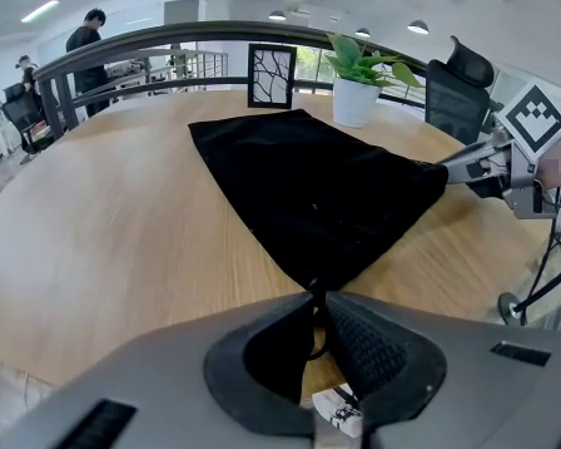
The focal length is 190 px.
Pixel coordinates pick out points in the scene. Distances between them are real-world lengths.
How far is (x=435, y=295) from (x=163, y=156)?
34.3 centimetres

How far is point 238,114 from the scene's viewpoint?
0.379m

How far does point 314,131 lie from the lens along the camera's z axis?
1.002ft

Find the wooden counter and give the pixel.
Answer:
[103,225]

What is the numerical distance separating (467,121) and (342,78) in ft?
2.737

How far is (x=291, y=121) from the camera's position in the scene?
0.338 m

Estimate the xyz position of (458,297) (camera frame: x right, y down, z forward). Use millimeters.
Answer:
(139, 65, 108)

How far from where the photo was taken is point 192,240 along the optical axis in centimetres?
14.9

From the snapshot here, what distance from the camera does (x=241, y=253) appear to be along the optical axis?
142 mm

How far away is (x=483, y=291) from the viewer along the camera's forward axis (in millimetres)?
107

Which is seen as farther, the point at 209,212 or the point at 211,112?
the point at 211,112

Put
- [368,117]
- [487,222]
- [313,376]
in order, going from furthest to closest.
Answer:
[368,117] → [487,222] → [313,376]

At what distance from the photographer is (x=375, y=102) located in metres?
0.323

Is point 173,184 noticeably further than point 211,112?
No

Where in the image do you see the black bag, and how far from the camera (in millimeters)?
[316,193], 182 millimeters

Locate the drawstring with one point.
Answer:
(316, 341)

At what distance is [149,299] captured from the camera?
0.376ft

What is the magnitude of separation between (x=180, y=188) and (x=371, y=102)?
383 mm

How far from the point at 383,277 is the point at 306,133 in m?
0.259

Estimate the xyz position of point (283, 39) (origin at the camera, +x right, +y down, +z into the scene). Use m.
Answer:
(-0.022, -0.718, 0.550)
